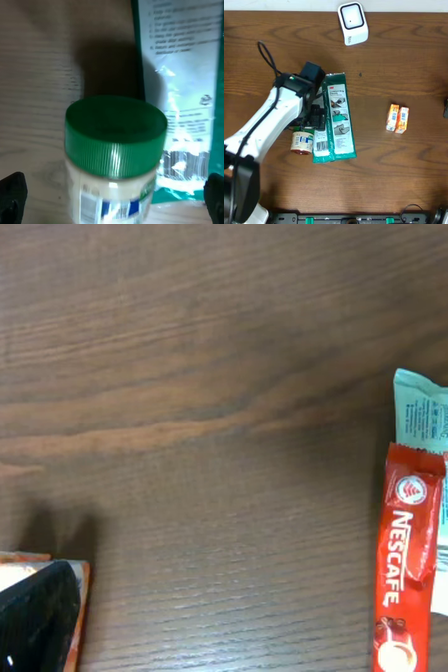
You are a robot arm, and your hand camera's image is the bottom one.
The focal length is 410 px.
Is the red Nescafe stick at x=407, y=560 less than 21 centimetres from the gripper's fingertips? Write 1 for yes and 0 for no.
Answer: 1
